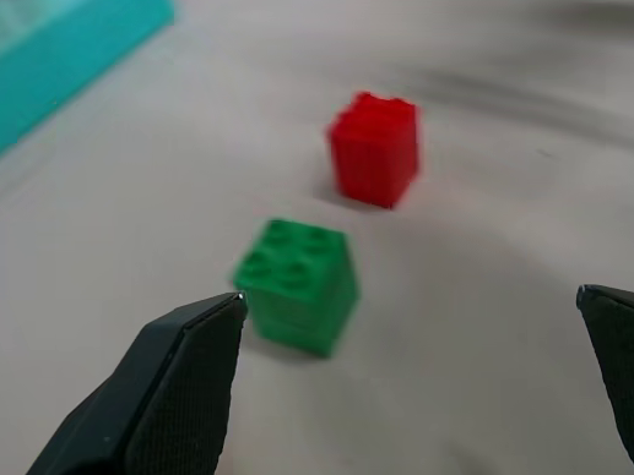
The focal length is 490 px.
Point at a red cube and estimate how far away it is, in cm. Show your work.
Position in the image: (374, 148)
Edge pixels: (374, 96), (374, 203)
Apparent size = 203 - 96 = 107 px
Physical size ≈ 4.7 cm
Depth = focal length × physical size / apparent size = 490 × 4.7 / 107 = 21.5 cm
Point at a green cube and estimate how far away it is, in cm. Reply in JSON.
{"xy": [298, 279], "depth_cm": 15.5}
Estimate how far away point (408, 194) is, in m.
0.221
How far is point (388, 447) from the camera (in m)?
0.147
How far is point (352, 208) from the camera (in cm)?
21.9
